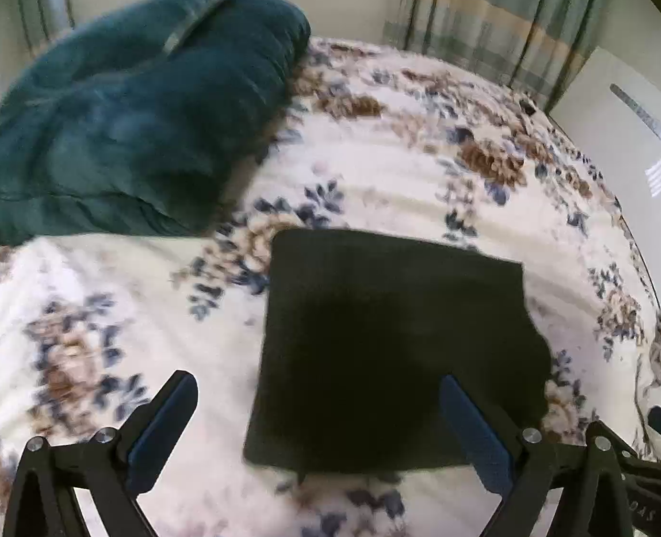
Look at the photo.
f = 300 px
From the camera's point of view, is the folded dark knit garment at (392, 345) more than 40cm away?
No
Which has more distance from the camera: the spot at pixel (260, 522) or the floral bedspread at (77, 321)?
The floral bedspread at (77, 321)
Could you estimate how far the spot at pixel (260, 521) is from the camera (centimeters)?
17.8cm
